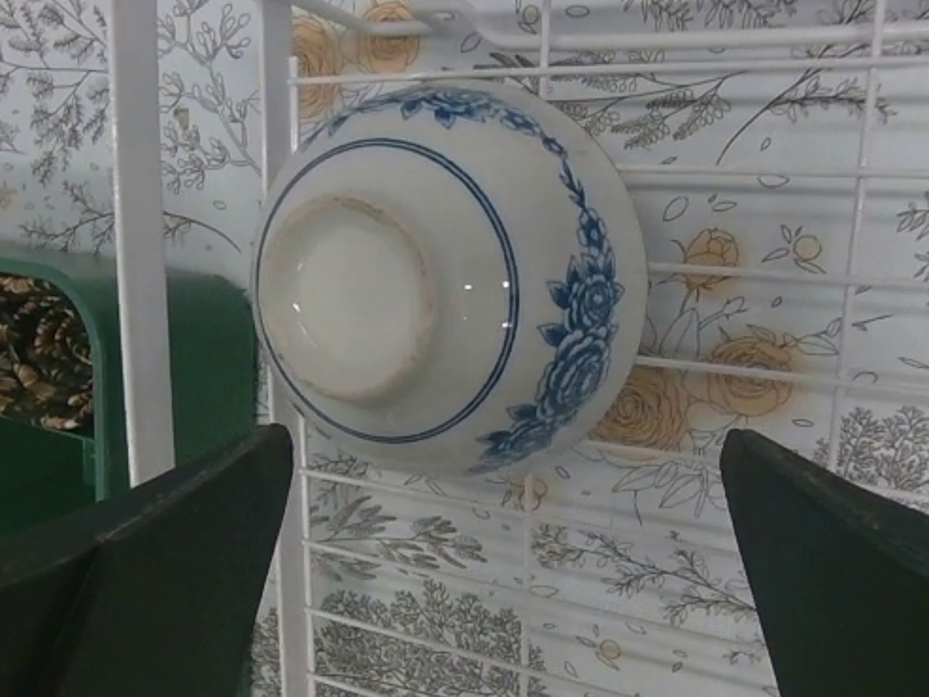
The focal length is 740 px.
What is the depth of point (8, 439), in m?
0.327
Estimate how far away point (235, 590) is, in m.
0.121
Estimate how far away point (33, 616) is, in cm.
7.1
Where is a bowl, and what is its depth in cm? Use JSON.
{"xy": [448, 284], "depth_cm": 16.7}
